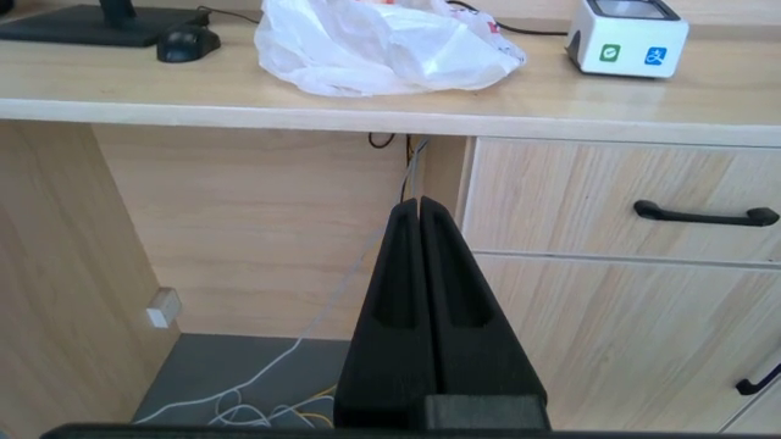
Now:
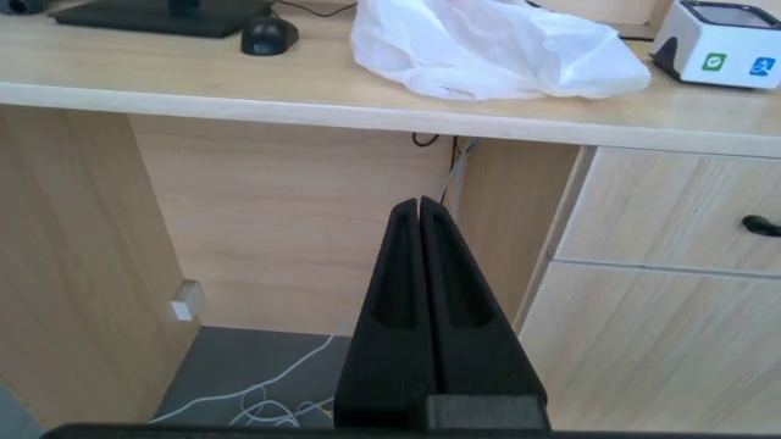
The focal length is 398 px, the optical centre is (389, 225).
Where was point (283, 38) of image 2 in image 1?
[199, 45]
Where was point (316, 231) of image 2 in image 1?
[283, 234]
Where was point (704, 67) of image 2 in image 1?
[601, 58]
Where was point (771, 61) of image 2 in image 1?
[663, 50]
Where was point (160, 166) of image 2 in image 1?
[126, 175]
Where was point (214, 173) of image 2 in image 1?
[179, 180]
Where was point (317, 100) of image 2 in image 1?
[207, 101]
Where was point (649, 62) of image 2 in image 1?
[562, 55]
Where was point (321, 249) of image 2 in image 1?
[289, 253]
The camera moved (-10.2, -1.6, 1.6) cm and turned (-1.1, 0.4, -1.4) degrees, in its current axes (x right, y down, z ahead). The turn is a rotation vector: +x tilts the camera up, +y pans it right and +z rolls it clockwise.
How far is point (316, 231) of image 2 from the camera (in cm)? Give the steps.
In image 1: (283, 234)
Lens distortion: small
Without the rotation = (283, 234) rotated by (1.1, -0.4, 1.4) degrees = (280, 224)
Disparity in x = 280 - 316 = -36 px
Pixels from centre = 280 - 389 = -109 px
Depth = (focal length * move right - pixels from centre * move ahead) / disparity = (398 * (-10.2) - (-109) * 1.6) / (-36) = (-4059.6 - (-174.4)) / (-36) = -3885.2 / (-36) = 107.9 cm
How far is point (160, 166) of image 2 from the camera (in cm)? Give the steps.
In image 1: (126, 175)
Lens distortion: small
Without the rotation = (126, 175) rotated by (1.1, -0.4, 1.4) degrees = (123, 160)
Disparity in x = 123 - 160 = -37 px
Pixels from centre = 123 - 389 = -266 px
Depth = (focal length * move right - pixels from centre * move ahead) / disparity = (398 * (-10.2) - (-266) * 1.6) / (-37) = (-4059.6 - (-425.6)) / (-37) = -3634 / (-37) = 98.2 cm
